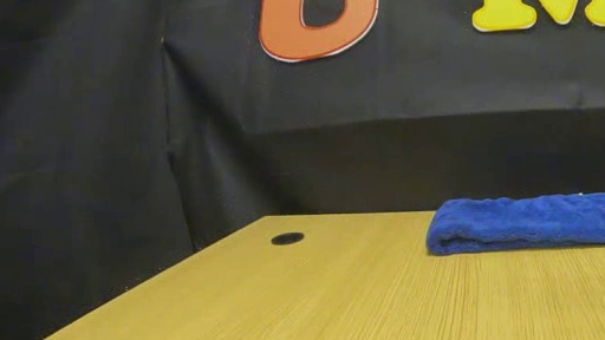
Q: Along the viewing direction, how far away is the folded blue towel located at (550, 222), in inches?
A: Around 14.6 inches.
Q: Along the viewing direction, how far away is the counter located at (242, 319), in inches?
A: Around 13.0 inches.
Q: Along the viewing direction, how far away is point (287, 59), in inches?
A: Around 28.0 inches.
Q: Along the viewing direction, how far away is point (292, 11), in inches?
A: Around 27.9 inches.
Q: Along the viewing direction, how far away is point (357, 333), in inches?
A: Around 10.8 inches.
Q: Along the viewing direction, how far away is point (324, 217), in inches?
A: Around 27.2 inches.
